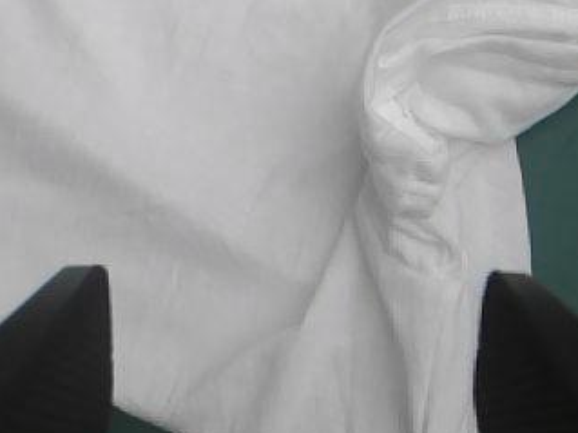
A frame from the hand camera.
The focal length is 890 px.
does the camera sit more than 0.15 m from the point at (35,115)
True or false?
true
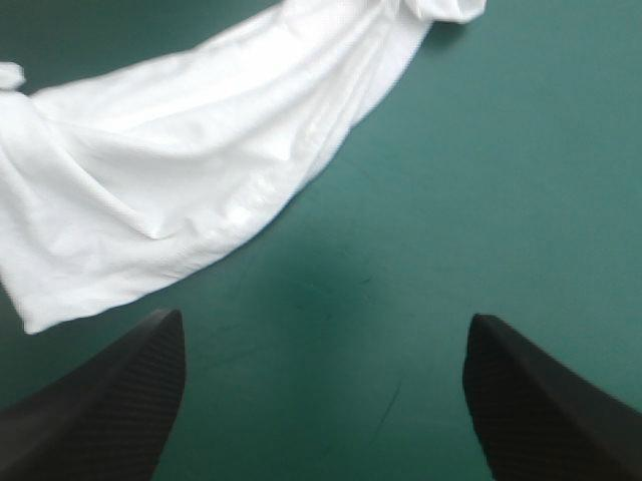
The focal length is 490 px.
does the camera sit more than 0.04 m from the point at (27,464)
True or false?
true
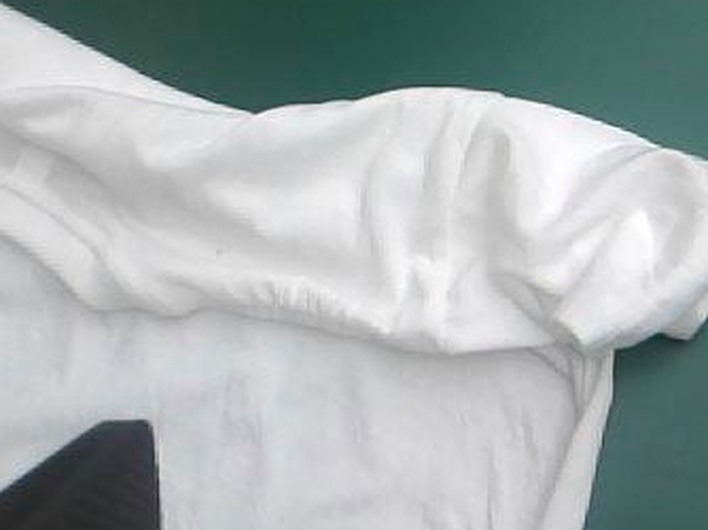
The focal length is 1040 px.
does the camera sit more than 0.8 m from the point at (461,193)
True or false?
false
